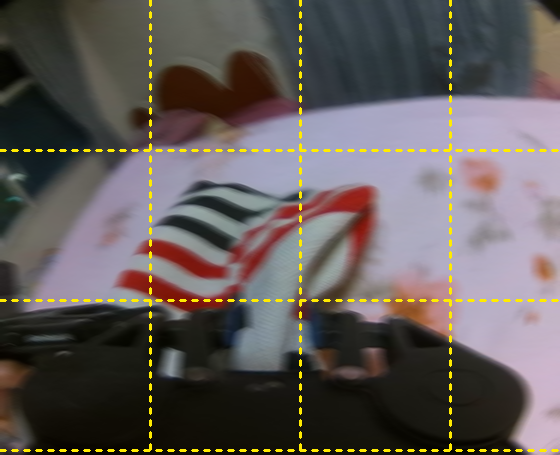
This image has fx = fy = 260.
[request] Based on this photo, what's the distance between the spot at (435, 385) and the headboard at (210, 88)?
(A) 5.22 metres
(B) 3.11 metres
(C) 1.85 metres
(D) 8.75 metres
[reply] (C) 1.85 metres
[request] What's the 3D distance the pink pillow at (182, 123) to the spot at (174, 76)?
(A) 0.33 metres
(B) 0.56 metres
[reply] (B) 0.56 metres
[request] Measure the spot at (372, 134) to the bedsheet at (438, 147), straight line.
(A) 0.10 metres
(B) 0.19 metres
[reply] (A) 0.10 metres
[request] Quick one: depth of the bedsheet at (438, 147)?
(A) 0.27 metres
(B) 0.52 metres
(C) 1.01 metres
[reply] (A) 0.27 metres
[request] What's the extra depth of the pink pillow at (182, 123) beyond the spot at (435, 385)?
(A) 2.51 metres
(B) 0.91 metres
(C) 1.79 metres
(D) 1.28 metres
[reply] (D) 1.28 metres
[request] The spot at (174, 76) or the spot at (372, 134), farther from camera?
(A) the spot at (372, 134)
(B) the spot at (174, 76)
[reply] (B) the spot at (174, 76)
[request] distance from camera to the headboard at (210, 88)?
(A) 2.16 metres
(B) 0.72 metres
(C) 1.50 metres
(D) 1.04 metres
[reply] (C) 1.50 metres
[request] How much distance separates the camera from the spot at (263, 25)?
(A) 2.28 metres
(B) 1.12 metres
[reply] (B) 1.12 metres
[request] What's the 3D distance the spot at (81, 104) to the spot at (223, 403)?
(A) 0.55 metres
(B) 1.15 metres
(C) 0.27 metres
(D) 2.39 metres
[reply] (D) 2.39 metres
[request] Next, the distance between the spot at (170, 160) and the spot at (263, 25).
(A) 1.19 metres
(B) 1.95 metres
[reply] (A) 1.19 metres
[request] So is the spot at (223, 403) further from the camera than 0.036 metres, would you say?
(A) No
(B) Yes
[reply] (B) Yes
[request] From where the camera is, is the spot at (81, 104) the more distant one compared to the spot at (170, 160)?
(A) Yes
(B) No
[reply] (A) Yes
